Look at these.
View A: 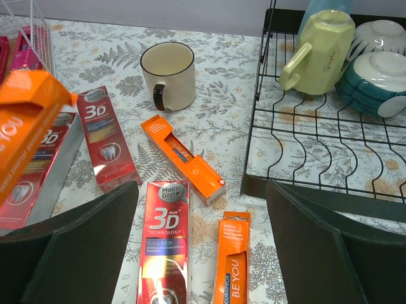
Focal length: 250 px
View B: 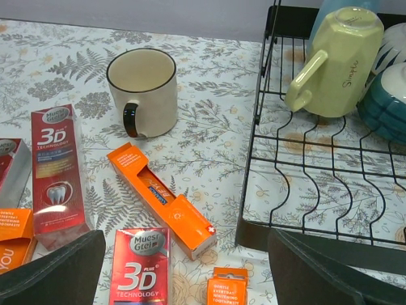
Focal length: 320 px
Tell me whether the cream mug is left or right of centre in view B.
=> left
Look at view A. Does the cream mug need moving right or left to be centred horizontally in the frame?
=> left
